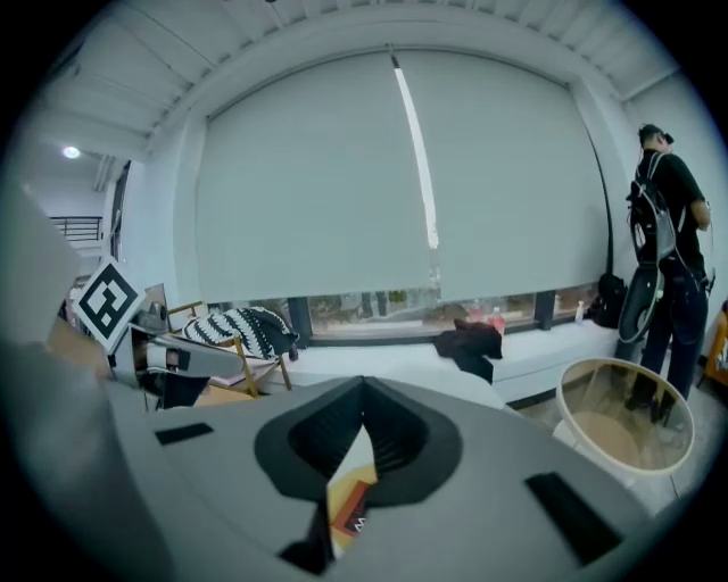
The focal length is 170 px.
In this photo, of the point at column 504, row 351 and the point at column 230, row 333, the more distant one is the point at column 504, row 351.
The estimated depth of the point at column 336, row 262 from the camera is 89.9 centimetres.
The distance between the lens and the point at column 295, row 199 is 86.9 centimetres.
The estimated depth of the point at column 506, row 221 from the camera is 74.3 centimetres.
The point at column 474, row 292 is at a depth of 81.2 centimetres.
Measured in 3D, the distance from the point at column 230, row 333 to the point at column 295, row 199 is 77.3 centimetres.
The z-distance from the camera to the point at column 321, row 174 is 82.7 centimetres.
